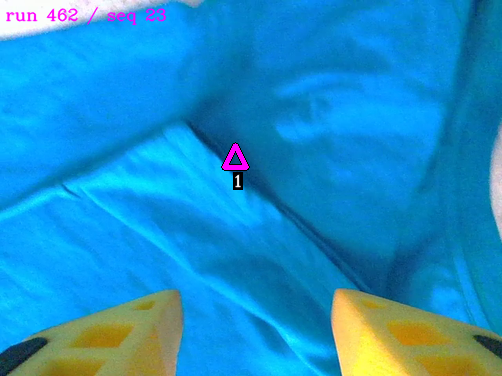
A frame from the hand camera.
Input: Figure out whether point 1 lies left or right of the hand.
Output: I'd say left.
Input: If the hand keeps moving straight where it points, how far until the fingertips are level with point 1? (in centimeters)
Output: Approx. 9.1 centimeters.
